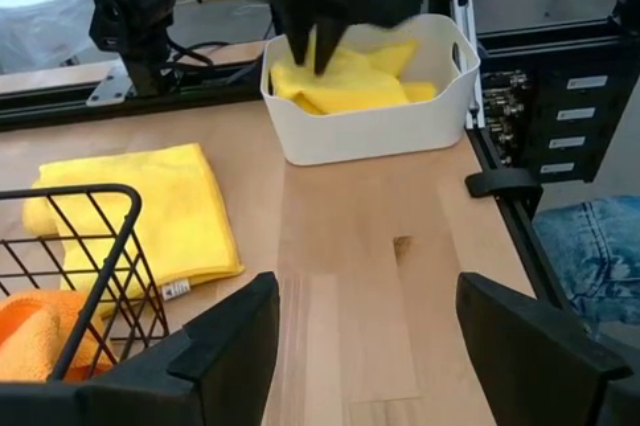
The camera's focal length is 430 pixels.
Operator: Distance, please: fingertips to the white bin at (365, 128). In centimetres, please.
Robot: 31 centimeters
